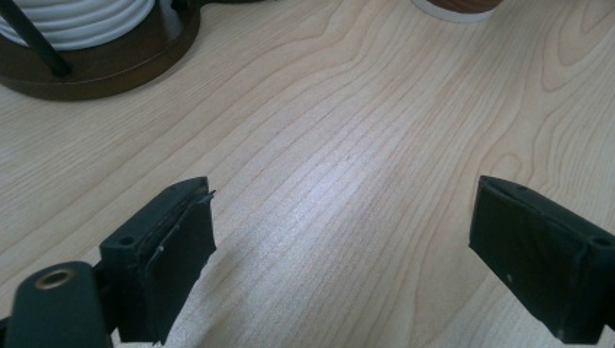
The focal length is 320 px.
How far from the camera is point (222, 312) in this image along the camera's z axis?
0.355ft

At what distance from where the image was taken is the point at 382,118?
153 mm

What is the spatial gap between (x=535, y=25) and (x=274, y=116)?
0.18 m

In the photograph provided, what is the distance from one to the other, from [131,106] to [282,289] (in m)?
0.11

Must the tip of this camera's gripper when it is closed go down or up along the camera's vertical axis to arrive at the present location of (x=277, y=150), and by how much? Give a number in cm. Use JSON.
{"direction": "up", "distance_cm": 1.8}

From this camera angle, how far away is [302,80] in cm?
16.1

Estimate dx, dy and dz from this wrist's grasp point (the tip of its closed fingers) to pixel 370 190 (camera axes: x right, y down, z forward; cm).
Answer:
(1.7, 0.0, 2.1)

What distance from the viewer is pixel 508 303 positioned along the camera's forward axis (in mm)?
116

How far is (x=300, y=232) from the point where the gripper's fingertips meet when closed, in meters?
0.02

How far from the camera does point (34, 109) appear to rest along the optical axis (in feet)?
0.46

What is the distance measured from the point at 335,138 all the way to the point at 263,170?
37mm

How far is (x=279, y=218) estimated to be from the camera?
125mm

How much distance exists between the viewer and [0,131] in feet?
0.44

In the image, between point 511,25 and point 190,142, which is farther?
point 511,25

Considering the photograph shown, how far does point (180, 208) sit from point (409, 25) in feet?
0.58

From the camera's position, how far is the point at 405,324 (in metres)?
0.11

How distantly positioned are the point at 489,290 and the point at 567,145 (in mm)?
90

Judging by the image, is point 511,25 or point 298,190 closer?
point 298,190

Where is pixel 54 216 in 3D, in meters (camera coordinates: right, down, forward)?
(-0.097, 0.016, 0.119)

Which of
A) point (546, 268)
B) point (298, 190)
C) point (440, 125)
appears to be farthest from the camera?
point (440, 125)

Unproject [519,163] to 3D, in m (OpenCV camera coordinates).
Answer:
(0.099, -0.005, 0.146)

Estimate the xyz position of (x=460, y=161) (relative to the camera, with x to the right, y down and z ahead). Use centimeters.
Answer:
(7.0, -0.6, 14.4)

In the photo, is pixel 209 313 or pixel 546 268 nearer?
pixel 546 268

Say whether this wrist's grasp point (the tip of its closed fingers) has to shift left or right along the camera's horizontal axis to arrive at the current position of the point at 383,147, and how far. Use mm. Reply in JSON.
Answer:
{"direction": "right", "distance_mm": 25}

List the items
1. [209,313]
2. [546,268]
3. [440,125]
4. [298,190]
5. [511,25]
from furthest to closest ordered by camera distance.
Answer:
1. [511,25]
2. [440,125]
3. [298,190]
4. [209,313]
5. [546,268]

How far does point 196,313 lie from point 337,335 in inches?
1.92

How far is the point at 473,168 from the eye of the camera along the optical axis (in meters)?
0.14
